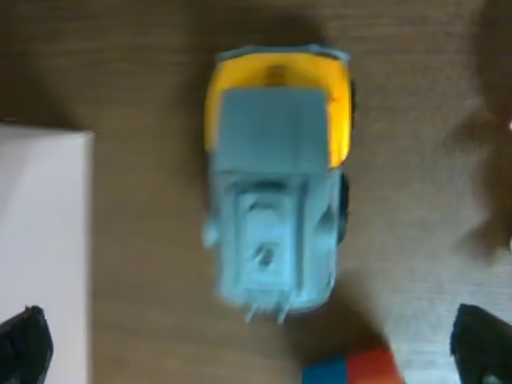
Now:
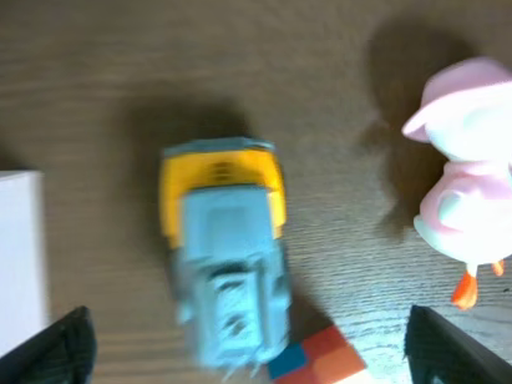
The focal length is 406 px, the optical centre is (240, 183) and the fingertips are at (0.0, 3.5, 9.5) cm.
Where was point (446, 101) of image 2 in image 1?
out of view
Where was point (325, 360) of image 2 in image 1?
out of view
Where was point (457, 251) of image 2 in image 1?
out of view
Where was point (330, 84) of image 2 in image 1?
[423, 60]
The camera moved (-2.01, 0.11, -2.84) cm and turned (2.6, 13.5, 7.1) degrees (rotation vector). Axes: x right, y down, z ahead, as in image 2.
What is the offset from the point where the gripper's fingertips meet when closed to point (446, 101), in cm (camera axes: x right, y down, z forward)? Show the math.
Same point in image 1: out of view, so can't triangulate
Estimated depth ≈ 19.5 cm
Right of the camera = (x - centre x) * depth / focal length = (446 - 240) * 19.5 / 406 = 9.9 cm
Down from the camera = (y - centre y) * depth / focal length = (101 - 183) * 19.5 / 406 = -3.9 cm
From the fingertips = (right, down, depth) - fingertips = (9.9, -3.9, 19.5) - (0.0, 3.5, 9.5) = (9.9, -7.4, 10.0) cm
Would closing now pinch that exact spot? no
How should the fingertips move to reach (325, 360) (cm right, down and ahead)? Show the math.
Same point in image 1: out of view, so can't triangulate
Estimated depth ≈ 22.0 cm
Right of the camera = (x - centre x) * depth / focal length = (325 - 240) * 22.0 / 406 = 4.6 cm
Down from the camera = (y - centre y) * depth / focal length = (360 - 183) * 22.0 / 406 = 9.6 cm
From the fingertips = (right, down, depth) - fingertips = (4.6, 9.6, 22.0) - (0.0, 3.5, 9.5) = (4.6, 6.1, 12.5) cm
Would closing now pinch that exact spot? no
